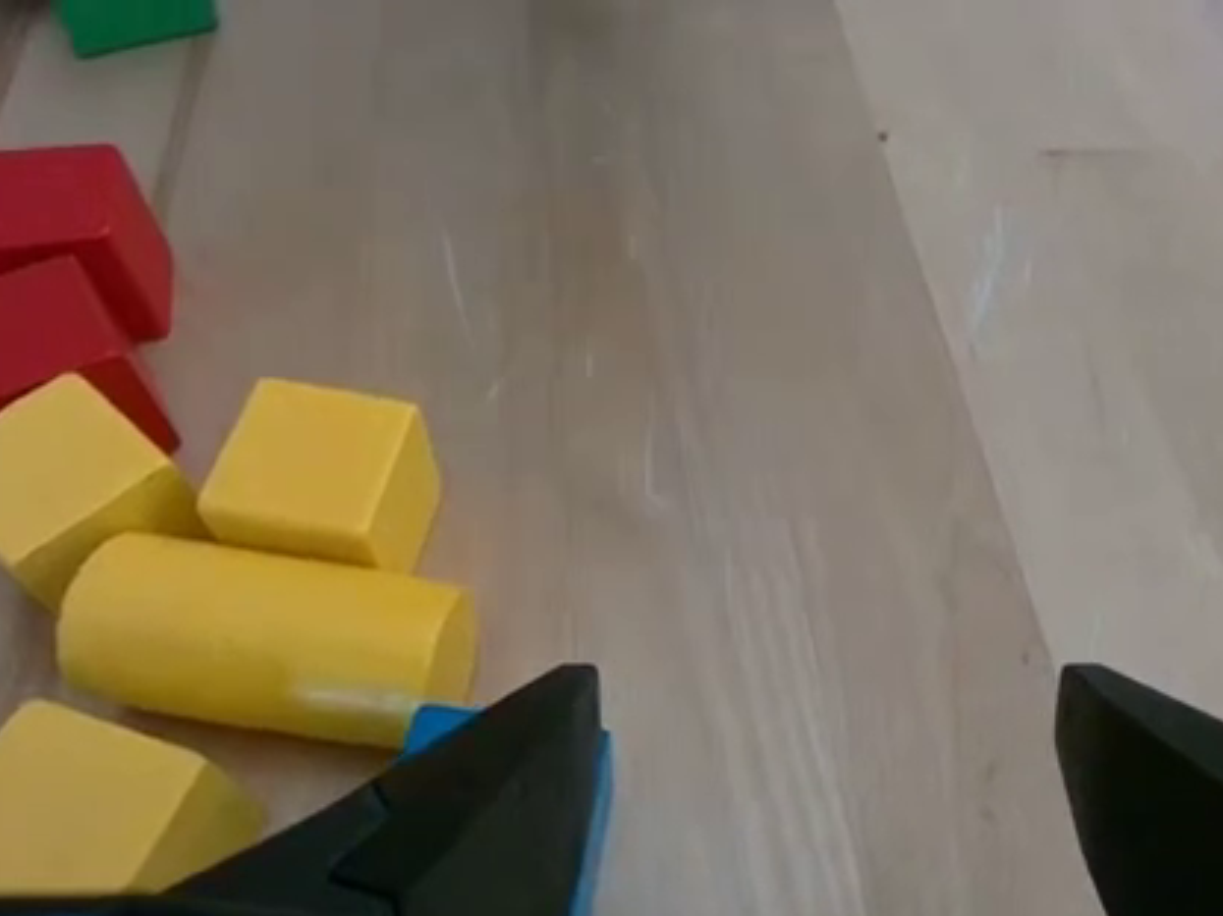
- How wide does the yellow cylinder measure? (in centimetres)
- 2.8 cm.
- Who's farther from the camera here, the yellow cylinder or the red cube seen at [48, 201]?
- The red cube.
- How far off is the yellow cube seen at [325, 475] from whoever took this picture? (in centimetres)
- 16.6 cm.
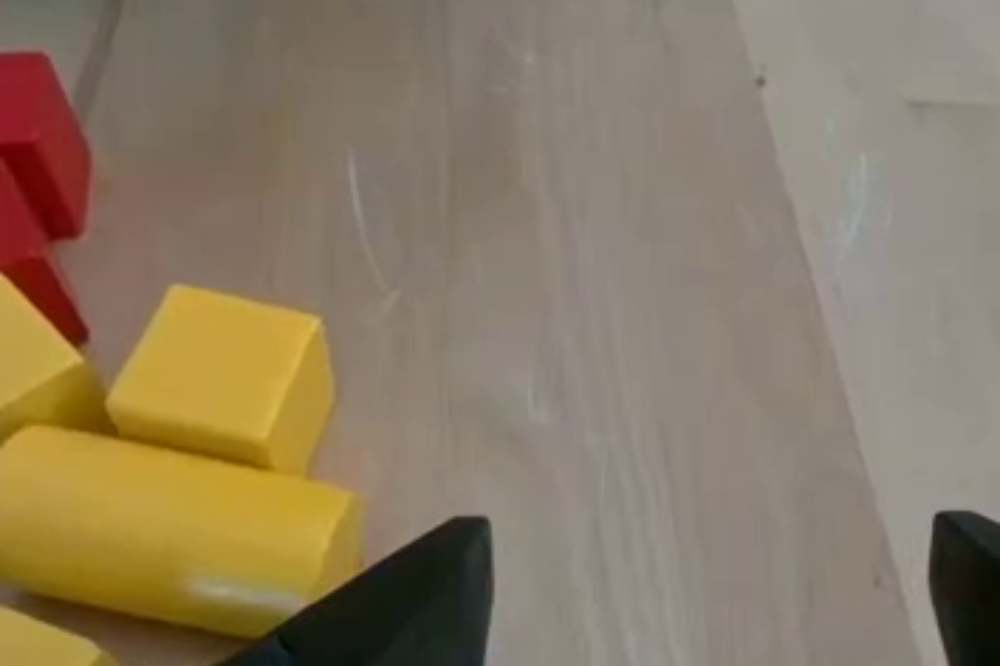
- How wide does the yellow cube seen at [224, 388] measure? (in centimetres)
- 3.8 cm.
- How far off is the yellow cylinder from whoever took this picture? (in centimetres)
- 15.5 cm.
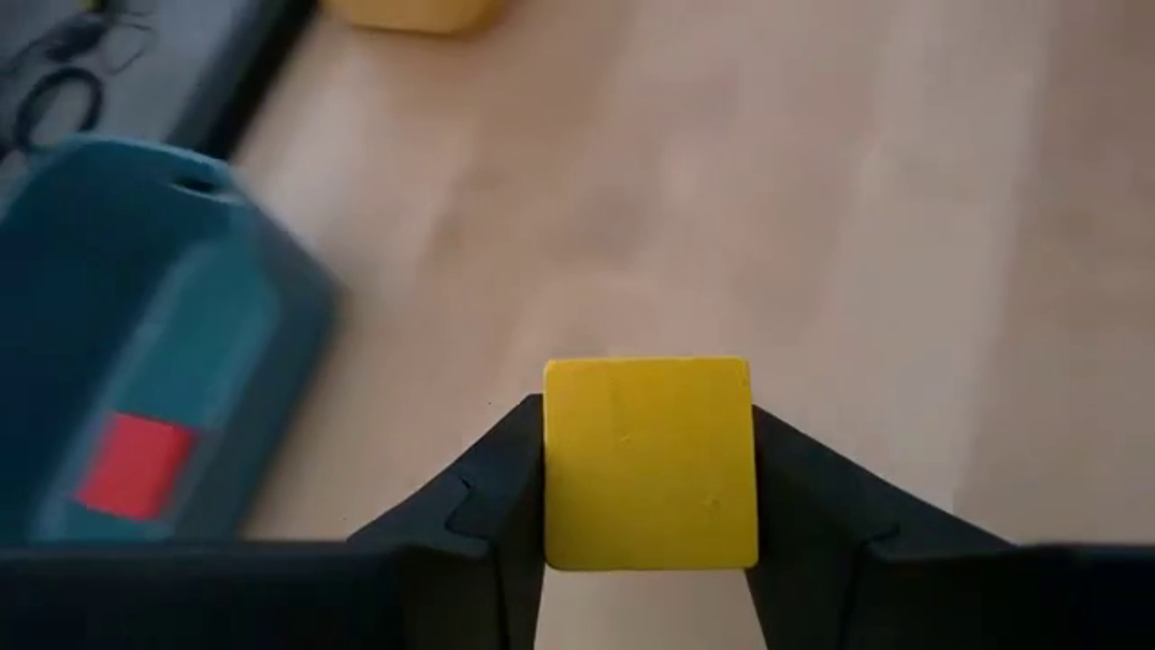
- How wide does the yellow block seen at [652, 481] measure? (in centimetres)
- 2.9 cm.
- How far off is the yellow block seen at [652, 481] from whoever took this picture? (in centimetres)
- 8.0 cm.
